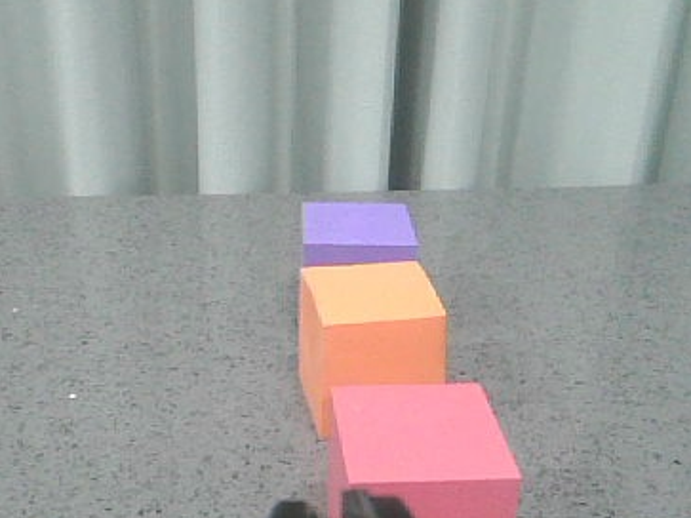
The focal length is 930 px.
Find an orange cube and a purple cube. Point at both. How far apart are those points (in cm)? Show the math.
Orange cube: at (374, 320), depth ≈ 40.9 cm
Purple cube: at (343, 231), depth ≈ 50.1 cm
Gap across the image ≈ 5.2 cm
Depth gap = 50.1 - 40.9 = 9.2 cm
Total distance = √(gap across the image² + depth gap²) = √(5.2² + 9.2²) = 10.6 cm
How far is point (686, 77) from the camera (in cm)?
75.9
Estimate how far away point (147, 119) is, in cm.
70.6
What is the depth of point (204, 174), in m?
0.71
